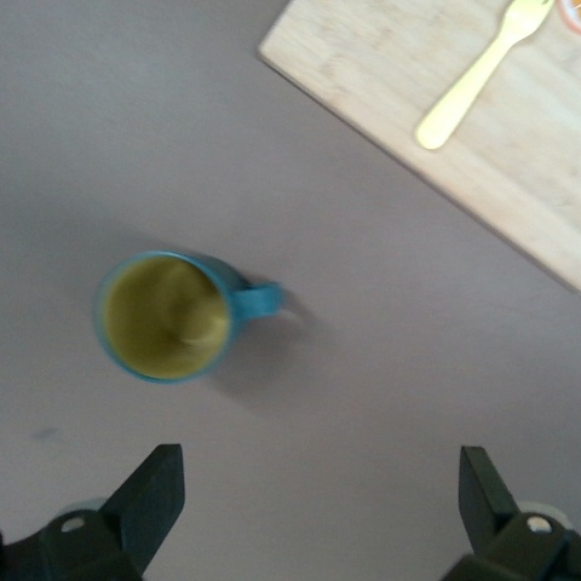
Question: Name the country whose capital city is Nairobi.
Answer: Nairobi is the capital of Kenya.

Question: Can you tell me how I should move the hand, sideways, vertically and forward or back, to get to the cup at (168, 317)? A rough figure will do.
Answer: 5 inches left, 1 inch up and 8 inches forward

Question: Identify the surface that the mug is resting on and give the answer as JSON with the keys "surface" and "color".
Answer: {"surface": "plain, smooth flat surface", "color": "grey"}

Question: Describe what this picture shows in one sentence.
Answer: Seen from above, a blue mug with a yellowish inside sits on a plain grey surface near a light wooden board with a pale yellow fork on it, with two black gripper fingers at the bottom edge.

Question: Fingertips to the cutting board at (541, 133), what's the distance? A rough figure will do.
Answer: 13 inches

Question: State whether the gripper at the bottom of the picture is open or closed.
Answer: Open

